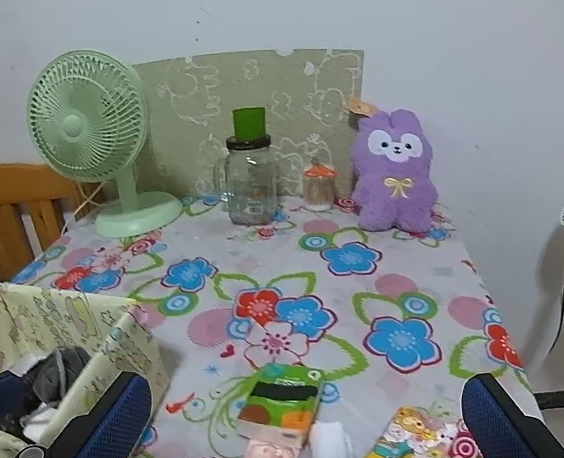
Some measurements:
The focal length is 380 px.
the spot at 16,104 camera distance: 0.714 metres
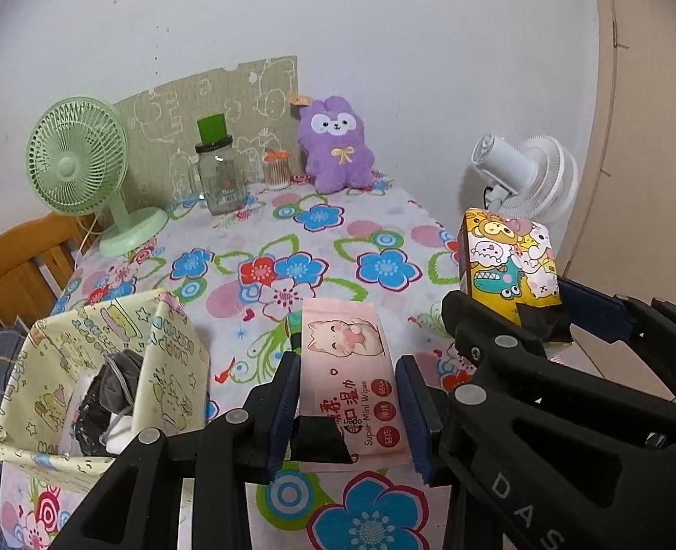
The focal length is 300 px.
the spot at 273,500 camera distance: 0.172 metres
